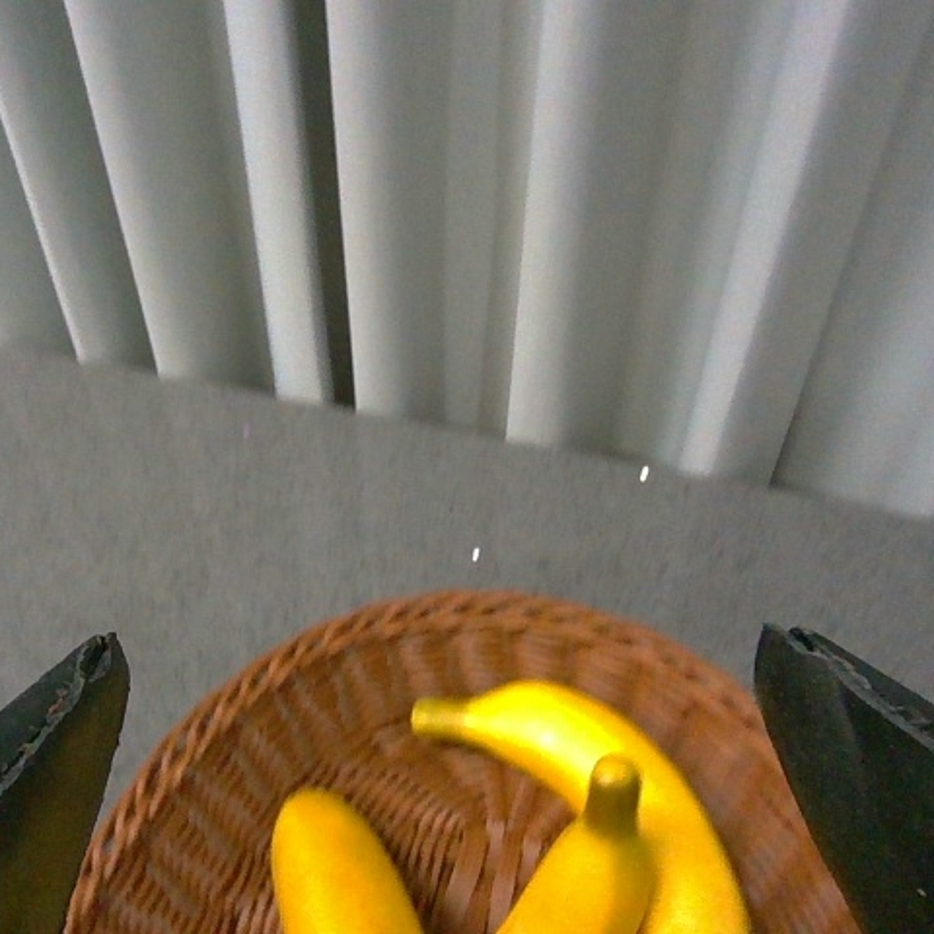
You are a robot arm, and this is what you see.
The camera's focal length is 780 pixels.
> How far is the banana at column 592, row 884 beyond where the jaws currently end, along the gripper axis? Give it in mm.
64 mm
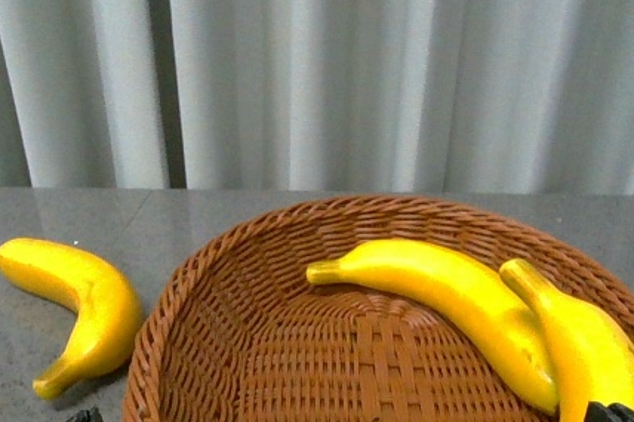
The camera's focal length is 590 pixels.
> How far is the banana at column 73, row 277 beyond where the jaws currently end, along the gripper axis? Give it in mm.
266 mm
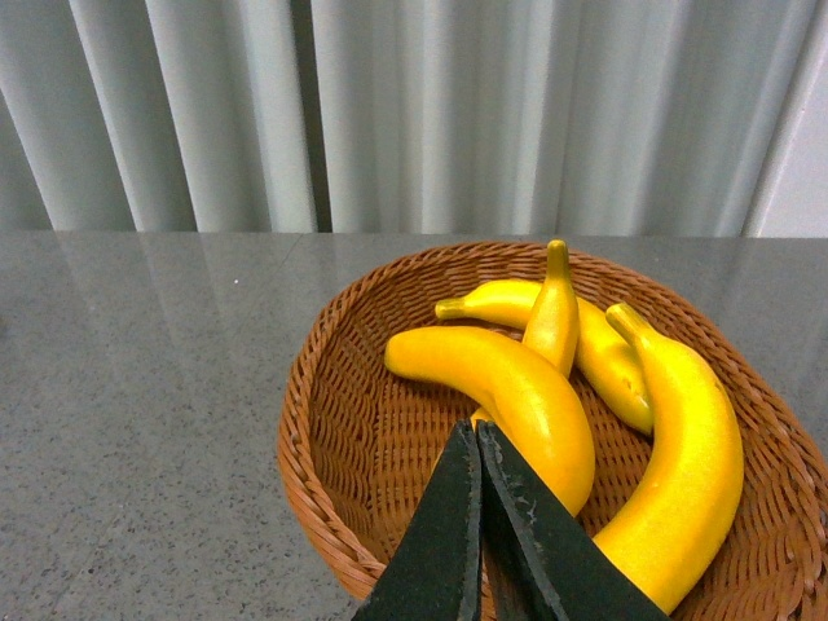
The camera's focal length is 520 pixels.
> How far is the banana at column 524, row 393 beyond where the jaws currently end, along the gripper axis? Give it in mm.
121 mm
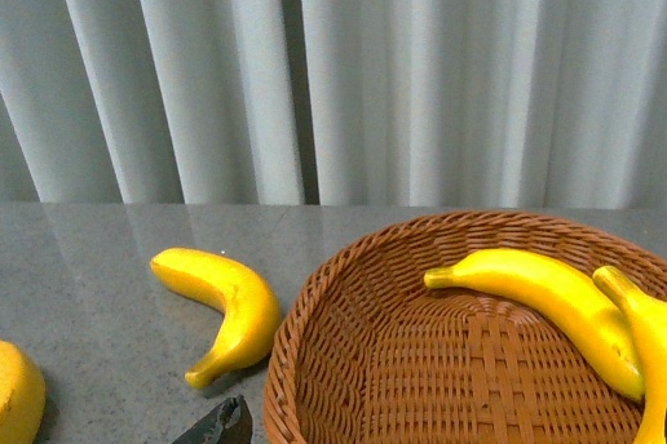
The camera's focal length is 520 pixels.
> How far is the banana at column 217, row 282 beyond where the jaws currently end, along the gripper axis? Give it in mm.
268 mm
